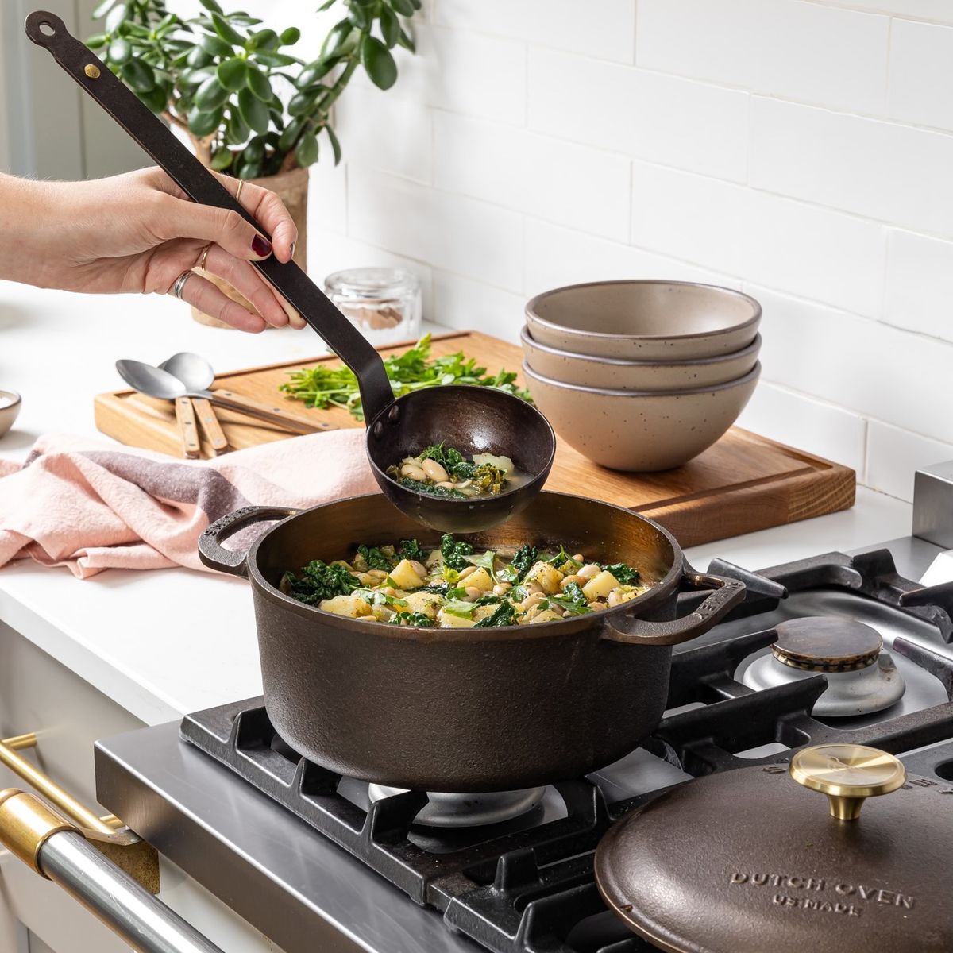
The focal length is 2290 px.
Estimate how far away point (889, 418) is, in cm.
165.1
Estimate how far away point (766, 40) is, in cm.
167.4
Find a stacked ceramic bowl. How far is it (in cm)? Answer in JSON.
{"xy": [640, 367], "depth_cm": 156.1}
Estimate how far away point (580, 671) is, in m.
1.117
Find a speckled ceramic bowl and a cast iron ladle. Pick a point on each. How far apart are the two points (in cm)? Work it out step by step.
Speckled ceramic bowl: at (638, 368), depth ≈ 156.2 cm
Cast iron ladle: at (337, 330), depth ≈ 132.7 cm
Difference in the image plane ≈ 19.1 cm
Depth difference = 156.2 - 132.7 = 23.5 cm
Distance = √(difference in the image plane² + depth difference²) = √(19.1² + 23.5²) = 30.3 cm
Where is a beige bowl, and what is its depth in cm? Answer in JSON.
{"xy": [639, 420], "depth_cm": 158.4}
